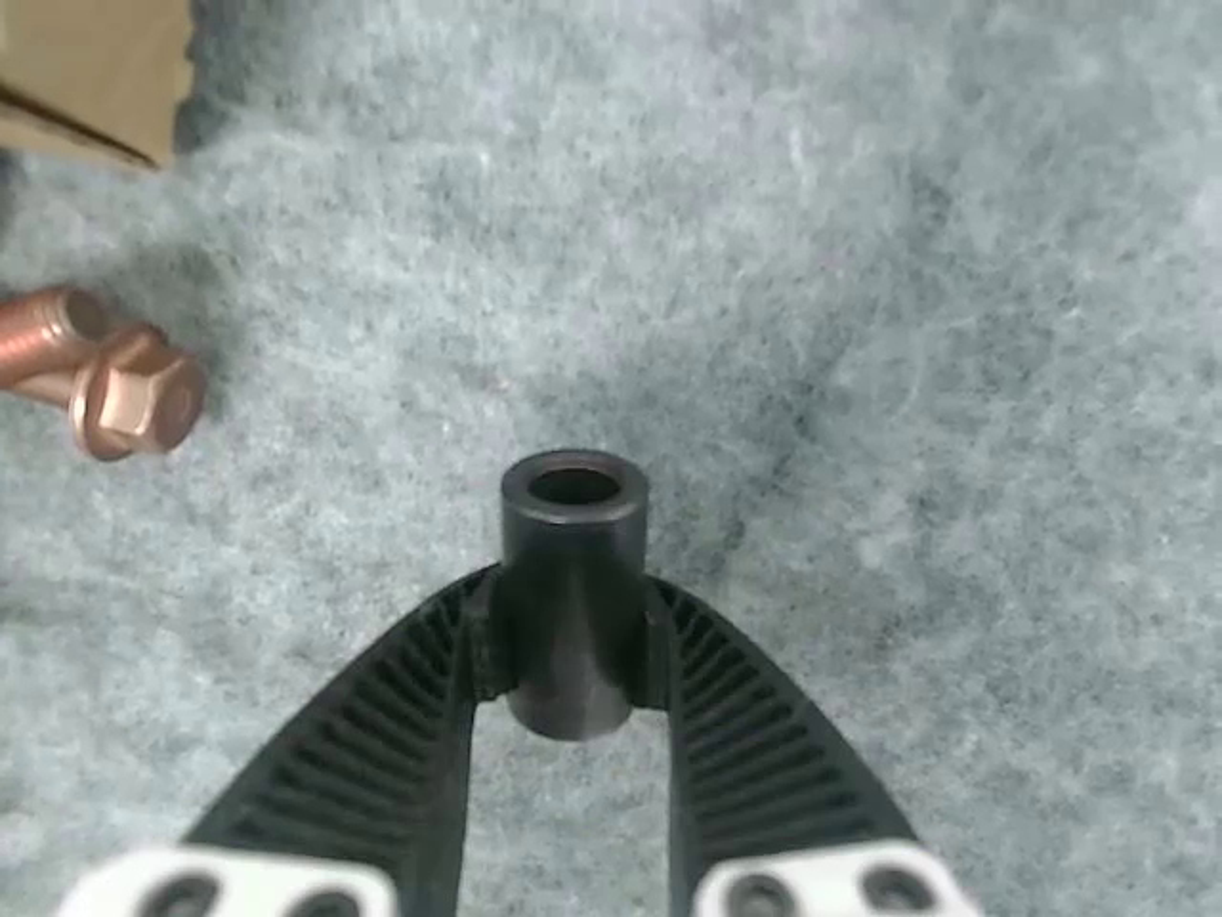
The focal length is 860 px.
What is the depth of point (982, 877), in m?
0.145
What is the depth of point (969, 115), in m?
0.131
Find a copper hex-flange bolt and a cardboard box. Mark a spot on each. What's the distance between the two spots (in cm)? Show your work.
Copper hex-flange bolt: at (134, 400), depth ≈ 11.6 cm
Cardboard box: at (96, 71), depth ≈ 10.4 cm
Gap in the image plane ≈ 3.9 cm
Depth gap = 11.6 - 10.4 = 1.2 cm
Distance = √(gap in the image plane² + depth gap²) = √(3.9² + 1.2²) = 4.1 cm
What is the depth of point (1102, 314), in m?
0.136
